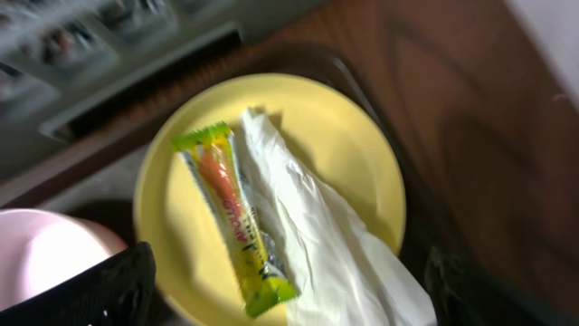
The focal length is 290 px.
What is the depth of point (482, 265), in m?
0.231
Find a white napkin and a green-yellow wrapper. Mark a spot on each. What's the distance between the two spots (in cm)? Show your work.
White napkin: pixel (360, 290), depth ≈ 18.7 cm
Green-yellow wrapper: pixel (205, 148), depth ≈ 20.8 cm
Gap in the image plane ≈ 13.9 cm
Depth gap = 20.8 - 18.7 = 2.1 cm
Total distance = sqrt(gap in the image plane^2 + depth gap^2) = sqrt(13.9^2 + 2.1^2) = 14.1 cm
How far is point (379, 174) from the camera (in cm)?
22.2
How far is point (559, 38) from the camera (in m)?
0.234
